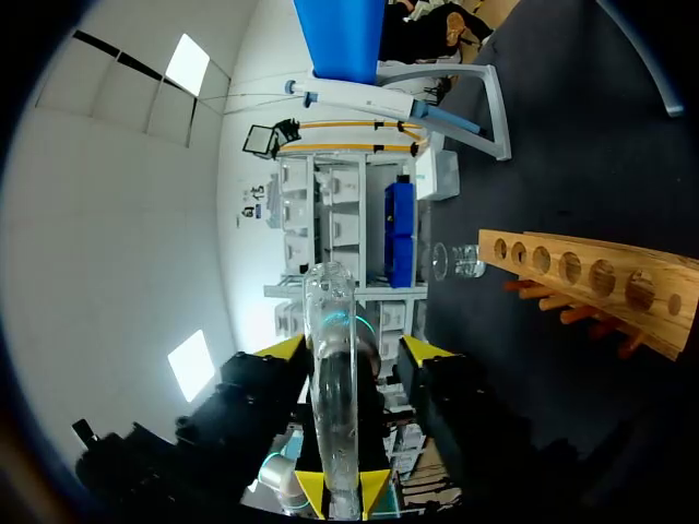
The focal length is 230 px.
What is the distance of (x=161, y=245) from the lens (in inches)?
58.30

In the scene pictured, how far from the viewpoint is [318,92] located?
20.1 centimetres

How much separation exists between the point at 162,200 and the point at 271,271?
140.5 centimetres

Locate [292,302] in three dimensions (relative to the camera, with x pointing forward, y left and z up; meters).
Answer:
(2.228, 0.621, -0.473)

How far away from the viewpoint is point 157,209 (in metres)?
1.41

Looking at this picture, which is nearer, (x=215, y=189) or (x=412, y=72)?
(x=412, y=72)

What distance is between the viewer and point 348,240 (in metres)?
1.85

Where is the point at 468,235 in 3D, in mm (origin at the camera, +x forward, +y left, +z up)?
(426, -230, 42)

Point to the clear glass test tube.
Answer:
(333, 382)

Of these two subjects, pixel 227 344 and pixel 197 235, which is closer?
pixel 197 235

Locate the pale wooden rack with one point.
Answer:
(589,274)

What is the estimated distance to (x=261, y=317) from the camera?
99.88 inches

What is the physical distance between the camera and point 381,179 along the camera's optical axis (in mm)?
2251

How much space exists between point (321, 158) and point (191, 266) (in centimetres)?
167.3

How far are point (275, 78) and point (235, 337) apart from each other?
3.32 m

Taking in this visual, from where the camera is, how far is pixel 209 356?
2017 millimetres

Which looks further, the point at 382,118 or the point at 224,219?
the point at 224,219

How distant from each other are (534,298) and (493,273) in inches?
4.39

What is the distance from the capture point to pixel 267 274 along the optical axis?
2443 mm
